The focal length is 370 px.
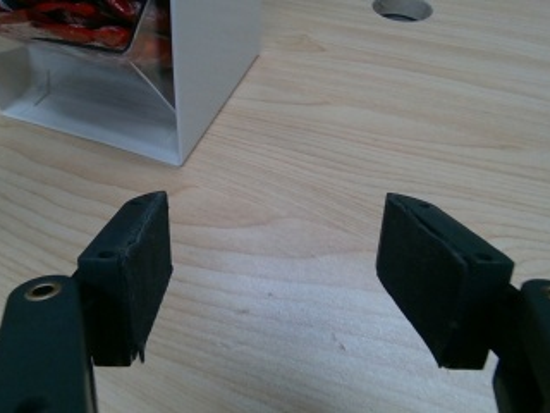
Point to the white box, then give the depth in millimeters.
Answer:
(136, 95), 242 millimeters

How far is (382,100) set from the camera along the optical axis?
25.0 centimetres

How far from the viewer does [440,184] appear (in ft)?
0.683

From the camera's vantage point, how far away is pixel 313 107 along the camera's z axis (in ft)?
0.801

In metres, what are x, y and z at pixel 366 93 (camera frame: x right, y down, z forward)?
(0.061, -0.075, 0.255)

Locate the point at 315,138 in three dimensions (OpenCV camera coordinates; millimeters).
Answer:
(24, -41, 226)

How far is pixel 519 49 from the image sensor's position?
0.293 meters

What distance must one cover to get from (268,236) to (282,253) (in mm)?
11

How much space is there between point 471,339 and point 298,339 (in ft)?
0.287

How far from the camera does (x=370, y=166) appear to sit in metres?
0.214

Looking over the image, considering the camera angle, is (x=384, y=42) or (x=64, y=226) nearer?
(x=64, y=226)

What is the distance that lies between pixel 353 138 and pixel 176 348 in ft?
0.500

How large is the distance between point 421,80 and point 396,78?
0.017 metres

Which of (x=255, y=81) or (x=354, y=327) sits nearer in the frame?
(x=354, y=327)

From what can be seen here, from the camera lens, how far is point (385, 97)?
0.829 feet

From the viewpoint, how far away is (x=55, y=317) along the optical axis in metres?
0.058

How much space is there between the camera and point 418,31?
0.306 meters

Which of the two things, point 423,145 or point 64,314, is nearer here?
point 64,314
